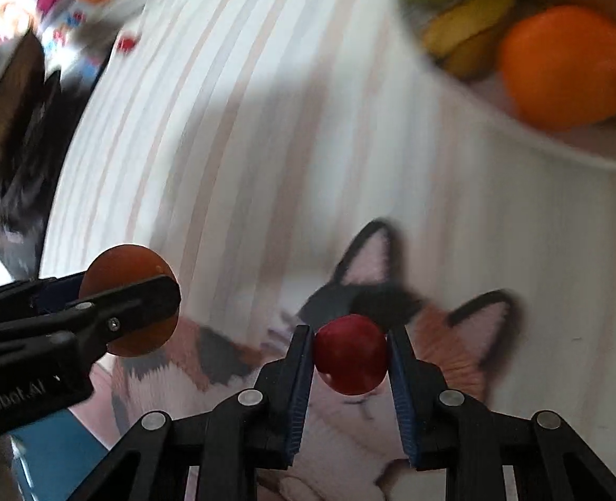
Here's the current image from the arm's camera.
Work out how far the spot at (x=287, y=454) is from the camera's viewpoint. 6.5 centimetres.
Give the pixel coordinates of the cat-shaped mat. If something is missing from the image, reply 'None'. (x=225, y=359)
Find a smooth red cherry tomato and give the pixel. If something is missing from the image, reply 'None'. (x=350, y=361)
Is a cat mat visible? Yes.
